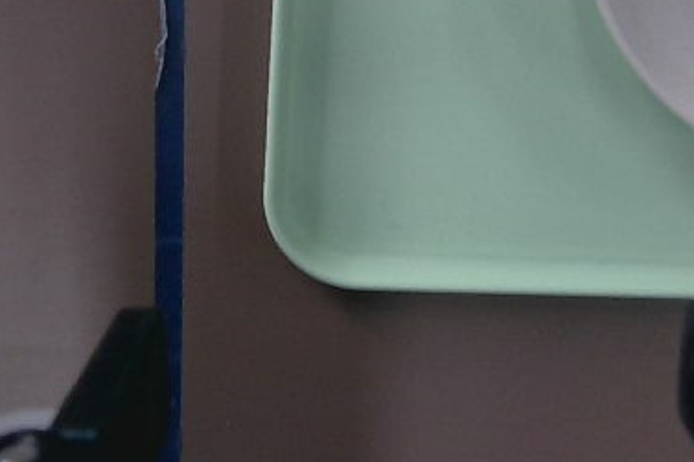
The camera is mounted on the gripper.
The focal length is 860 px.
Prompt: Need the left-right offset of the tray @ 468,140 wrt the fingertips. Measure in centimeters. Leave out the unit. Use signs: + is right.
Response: 2.4

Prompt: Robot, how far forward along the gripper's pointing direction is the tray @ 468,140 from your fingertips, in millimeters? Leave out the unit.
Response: 150

